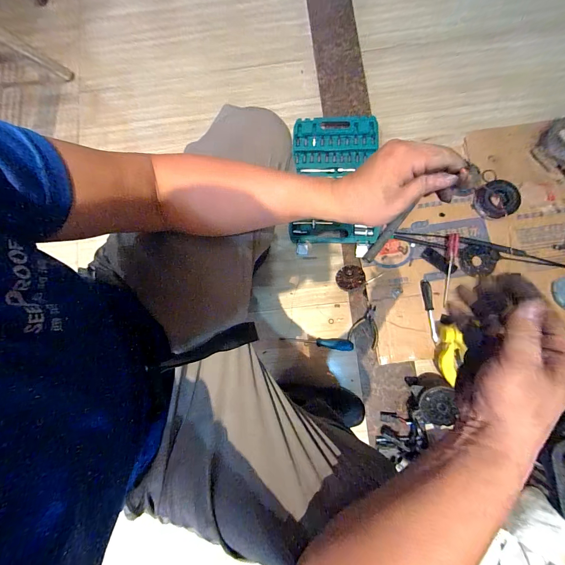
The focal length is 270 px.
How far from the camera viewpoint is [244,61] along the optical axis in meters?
0.91

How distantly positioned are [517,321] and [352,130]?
78.0cm

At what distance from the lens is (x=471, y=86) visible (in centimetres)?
86.8

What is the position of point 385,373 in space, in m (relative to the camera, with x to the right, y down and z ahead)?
(0.276, 0.245, 0.732)

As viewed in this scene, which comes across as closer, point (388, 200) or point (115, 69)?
point (388, 200)

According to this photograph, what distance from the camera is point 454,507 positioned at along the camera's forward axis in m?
0.20

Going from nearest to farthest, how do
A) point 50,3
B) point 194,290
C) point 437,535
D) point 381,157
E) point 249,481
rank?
point 437,535 < point 381,157 < point 249,481 < point 194,290 < point 50,3

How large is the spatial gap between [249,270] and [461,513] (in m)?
0.33

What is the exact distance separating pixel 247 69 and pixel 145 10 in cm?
44.3

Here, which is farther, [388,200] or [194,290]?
[194,290]

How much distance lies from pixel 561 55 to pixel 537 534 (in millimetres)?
1345

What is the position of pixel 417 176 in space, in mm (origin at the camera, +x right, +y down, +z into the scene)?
(129, -101, 259)

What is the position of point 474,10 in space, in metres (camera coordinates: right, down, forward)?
(0.663, -0.940, 0.940)

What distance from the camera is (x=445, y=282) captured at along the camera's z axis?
744mm

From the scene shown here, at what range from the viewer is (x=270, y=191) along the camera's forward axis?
0.995 ft

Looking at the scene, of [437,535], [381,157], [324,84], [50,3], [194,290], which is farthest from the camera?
[50,3]

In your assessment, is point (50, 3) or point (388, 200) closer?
point (388, 200)

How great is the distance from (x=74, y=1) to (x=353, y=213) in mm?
1449

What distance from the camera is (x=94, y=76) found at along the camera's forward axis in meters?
0.93

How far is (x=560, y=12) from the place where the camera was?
3.083ft

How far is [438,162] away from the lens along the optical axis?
24.7 cm

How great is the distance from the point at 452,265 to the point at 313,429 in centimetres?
63.4

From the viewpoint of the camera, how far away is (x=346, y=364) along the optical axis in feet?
2.43
